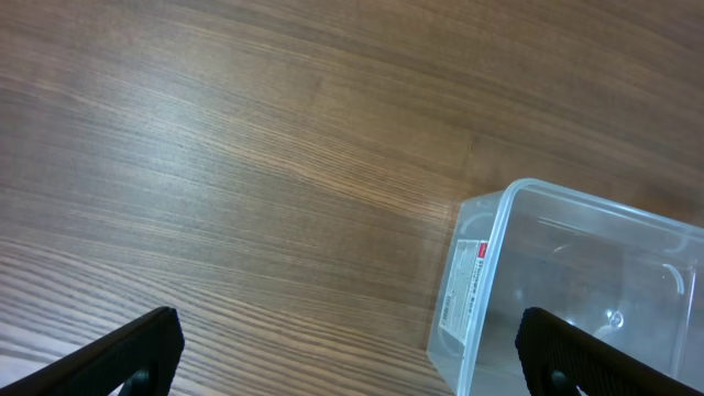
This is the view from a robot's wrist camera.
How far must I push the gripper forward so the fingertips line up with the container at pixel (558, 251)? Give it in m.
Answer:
0.238 m
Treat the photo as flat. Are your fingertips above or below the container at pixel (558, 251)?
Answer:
below
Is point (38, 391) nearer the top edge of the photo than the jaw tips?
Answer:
no
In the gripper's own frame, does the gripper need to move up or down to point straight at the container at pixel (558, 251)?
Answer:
down
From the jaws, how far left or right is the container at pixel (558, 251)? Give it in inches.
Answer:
right 8.5 in
